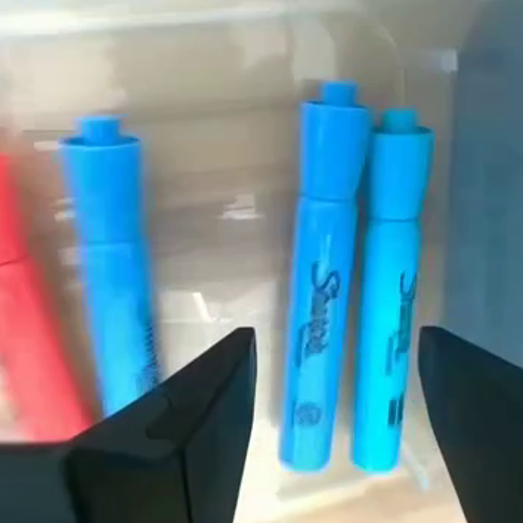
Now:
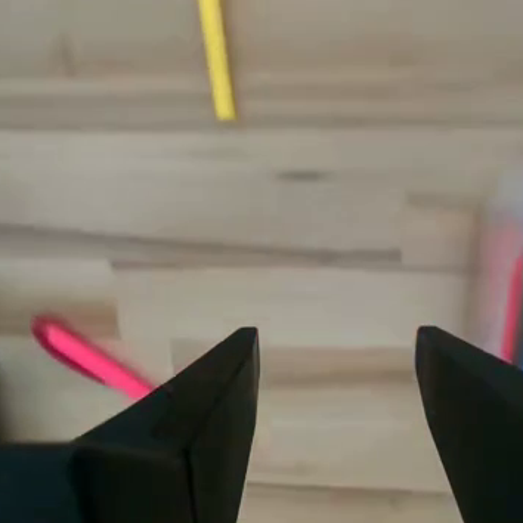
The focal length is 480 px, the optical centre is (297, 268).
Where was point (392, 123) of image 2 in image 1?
out of view
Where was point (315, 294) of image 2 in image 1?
out of view
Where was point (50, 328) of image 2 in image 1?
out of view
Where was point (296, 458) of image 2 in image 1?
out of view
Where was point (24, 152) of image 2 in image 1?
out of view
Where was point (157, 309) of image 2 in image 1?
out of view
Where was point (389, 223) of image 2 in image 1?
out of view
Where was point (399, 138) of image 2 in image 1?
out of view
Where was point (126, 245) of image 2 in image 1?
out of view
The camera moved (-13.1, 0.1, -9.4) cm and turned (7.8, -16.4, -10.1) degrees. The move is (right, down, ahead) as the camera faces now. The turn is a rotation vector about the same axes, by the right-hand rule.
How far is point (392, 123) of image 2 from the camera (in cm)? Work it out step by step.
Same point in image 1: out of view, so can't triangulate
Depth by eye ≈ 21.7 cm
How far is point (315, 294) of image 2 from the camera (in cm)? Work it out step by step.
Same point in image 1: out of view, so can't triangulate
Depth by eye ≈ 24.6 cm
